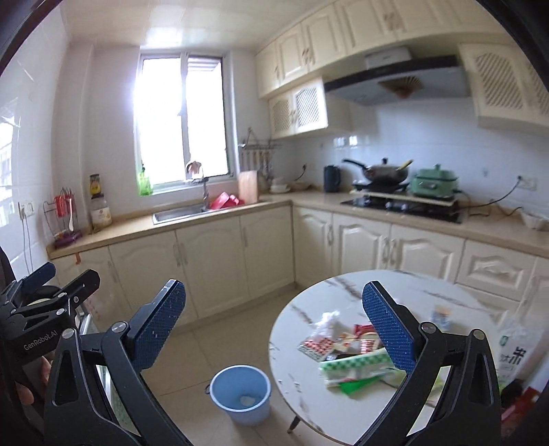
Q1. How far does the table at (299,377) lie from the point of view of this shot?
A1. Looks like 0.30 m.

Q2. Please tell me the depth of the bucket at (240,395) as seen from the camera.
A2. The bucket at (240,395) sits about 0.74 m away.

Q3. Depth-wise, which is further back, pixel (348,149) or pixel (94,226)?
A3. Pixel (348,149) is the more distant one.

